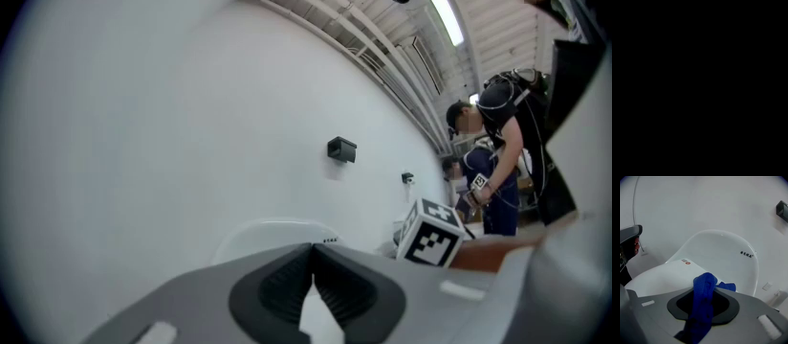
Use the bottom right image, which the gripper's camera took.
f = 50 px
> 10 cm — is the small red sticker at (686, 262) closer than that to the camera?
No
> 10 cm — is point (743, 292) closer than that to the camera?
No
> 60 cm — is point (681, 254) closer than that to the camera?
Yes
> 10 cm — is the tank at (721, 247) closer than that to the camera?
No
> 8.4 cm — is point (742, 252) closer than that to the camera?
No
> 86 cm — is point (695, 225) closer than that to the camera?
Yes
